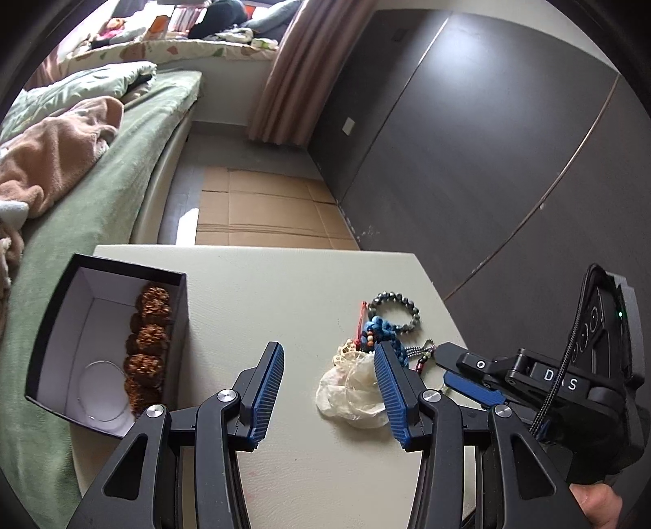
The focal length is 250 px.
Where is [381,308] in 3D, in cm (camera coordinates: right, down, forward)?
(6.3, 3.0, 29.0)

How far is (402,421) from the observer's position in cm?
6.8

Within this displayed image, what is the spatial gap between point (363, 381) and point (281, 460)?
94 millimetres

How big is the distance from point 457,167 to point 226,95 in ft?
4.53

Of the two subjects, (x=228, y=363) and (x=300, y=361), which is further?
(x=300, y=361)

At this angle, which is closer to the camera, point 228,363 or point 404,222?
point 228,363

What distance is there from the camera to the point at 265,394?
81 millimetres

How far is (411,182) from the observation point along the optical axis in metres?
0.82

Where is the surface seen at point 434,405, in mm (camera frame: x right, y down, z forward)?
(35, 40, 70)

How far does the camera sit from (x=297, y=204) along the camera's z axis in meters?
1.15

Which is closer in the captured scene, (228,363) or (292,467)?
(292,467)

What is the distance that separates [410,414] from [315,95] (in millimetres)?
1647

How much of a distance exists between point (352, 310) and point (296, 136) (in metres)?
1.55

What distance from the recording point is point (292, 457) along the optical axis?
0.16 m

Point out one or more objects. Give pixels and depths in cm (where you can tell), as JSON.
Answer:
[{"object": "brown bead bracelet", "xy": [148, 342]}, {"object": "cream table", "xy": [285, 285], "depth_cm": 25.8}, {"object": "dark wall", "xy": [468, 143], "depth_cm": 59.5}, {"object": "black box", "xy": [49, 325]}]

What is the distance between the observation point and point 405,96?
30.94 inches

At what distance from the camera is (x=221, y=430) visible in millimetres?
57

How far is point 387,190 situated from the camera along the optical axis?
3.085 ft
